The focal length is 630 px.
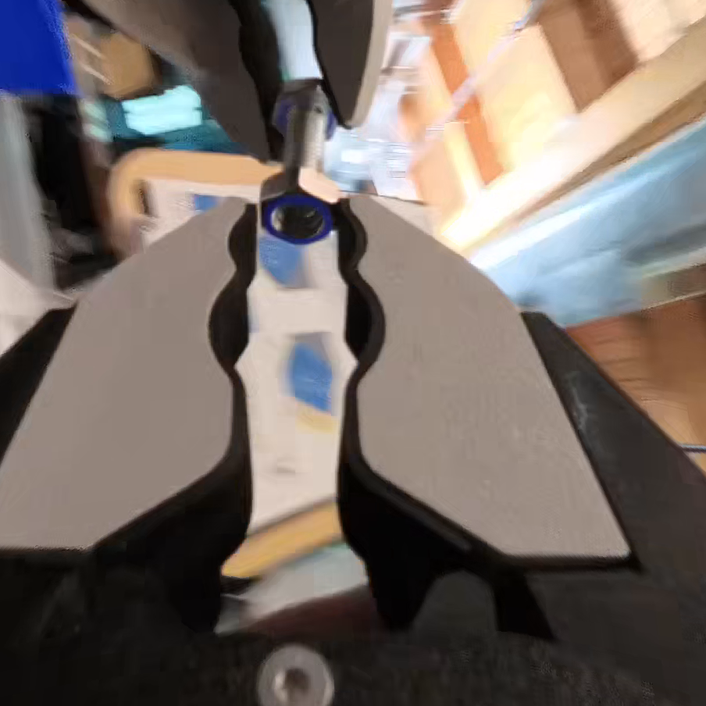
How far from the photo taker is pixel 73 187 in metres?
2.447

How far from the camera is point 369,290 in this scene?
0.323ft

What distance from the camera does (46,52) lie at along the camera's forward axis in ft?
1.252

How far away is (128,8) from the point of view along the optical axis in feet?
0.451

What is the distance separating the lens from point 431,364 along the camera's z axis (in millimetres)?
88

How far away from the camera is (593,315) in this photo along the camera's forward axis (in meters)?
2.881

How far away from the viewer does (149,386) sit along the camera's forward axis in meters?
0.081

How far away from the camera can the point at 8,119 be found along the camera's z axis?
0.670 metres
